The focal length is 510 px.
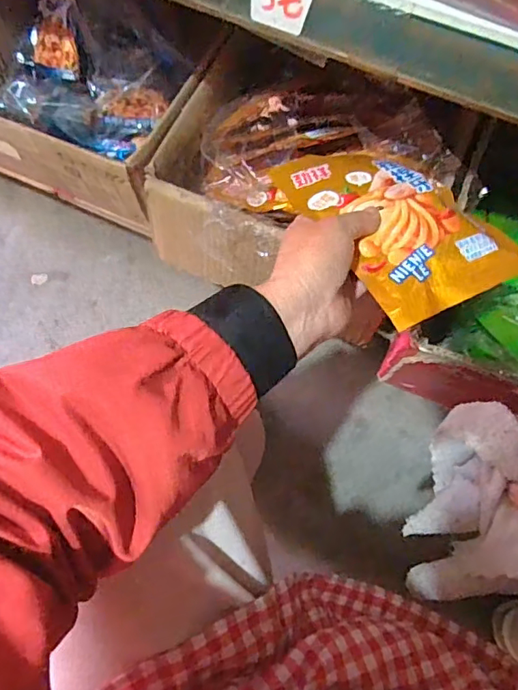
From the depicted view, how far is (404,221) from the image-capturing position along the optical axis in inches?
14.12

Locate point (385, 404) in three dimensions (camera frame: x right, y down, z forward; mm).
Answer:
(184, 86, 750)

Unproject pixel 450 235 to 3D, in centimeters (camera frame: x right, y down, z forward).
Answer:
(13.1, -7.5, 34.9)

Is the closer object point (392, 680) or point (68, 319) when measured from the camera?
point (392, 680)

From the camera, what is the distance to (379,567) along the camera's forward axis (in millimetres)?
702

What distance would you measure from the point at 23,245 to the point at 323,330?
678mm

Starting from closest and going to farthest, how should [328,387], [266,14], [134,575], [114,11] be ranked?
1. [134,575]
2. [266,14]
3. [114,11]
4. [328,387]

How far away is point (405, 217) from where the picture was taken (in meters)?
0.362

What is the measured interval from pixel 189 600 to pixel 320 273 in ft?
0.707

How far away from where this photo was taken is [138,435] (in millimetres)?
241

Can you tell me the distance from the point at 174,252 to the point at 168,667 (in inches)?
15.44

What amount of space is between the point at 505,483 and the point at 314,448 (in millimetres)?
418

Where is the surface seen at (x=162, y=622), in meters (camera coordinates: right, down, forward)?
(-0.058, 0.166, 0.313)

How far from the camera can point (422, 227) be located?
13.87 inches

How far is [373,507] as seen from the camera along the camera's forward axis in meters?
0.718

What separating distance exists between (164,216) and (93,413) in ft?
1.087

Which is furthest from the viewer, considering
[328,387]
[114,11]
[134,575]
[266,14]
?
[328,387]

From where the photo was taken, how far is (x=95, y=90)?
23.34 inches

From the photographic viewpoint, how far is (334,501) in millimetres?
722

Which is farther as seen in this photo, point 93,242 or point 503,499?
point 93,242

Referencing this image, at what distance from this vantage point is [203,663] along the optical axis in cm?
32.6

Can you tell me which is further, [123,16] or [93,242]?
[93,242]

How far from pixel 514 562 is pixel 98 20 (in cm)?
65.1
